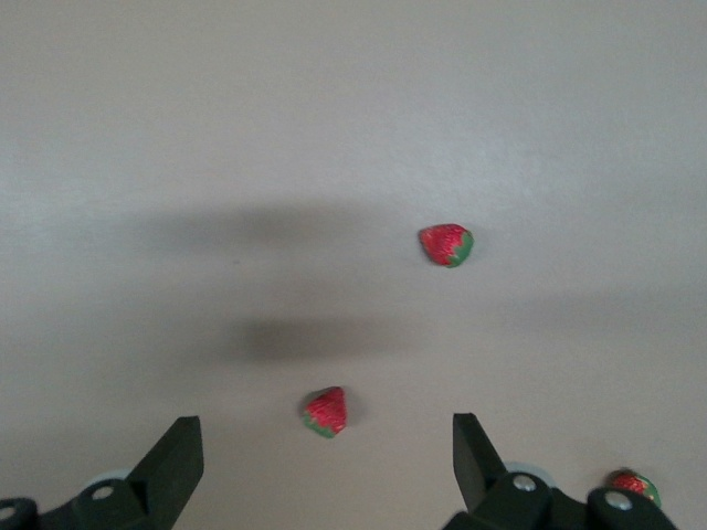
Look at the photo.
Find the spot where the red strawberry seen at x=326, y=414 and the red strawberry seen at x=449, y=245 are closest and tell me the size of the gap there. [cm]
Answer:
approx. 12.5 cm
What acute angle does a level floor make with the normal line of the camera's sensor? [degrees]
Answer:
approx. 82 degrees
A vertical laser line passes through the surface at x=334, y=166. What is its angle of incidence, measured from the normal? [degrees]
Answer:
approx. 0 degrees
